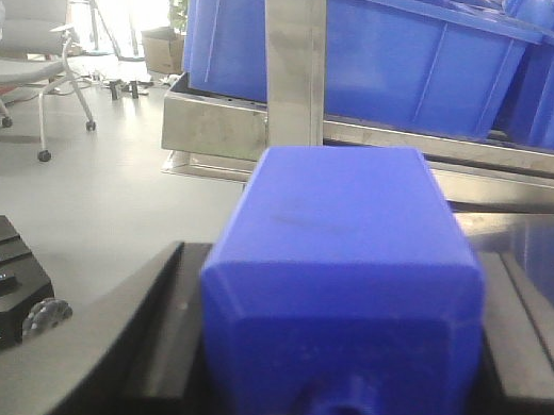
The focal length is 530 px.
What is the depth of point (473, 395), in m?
0.08
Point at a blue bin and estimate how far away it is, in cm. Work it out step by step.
Pixel: (343, 282)
Opposite edges: (202, 297), (483, 297)
Apparent size = 483 - 202 = 281 px
Physical size: about 4.0 cm
Depth = focal length * physical size / apparent size = 530 * 4.0 / 281 = 7.5 cm
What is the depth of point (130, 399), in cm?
7.3
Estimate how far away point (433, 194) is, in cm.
9.7
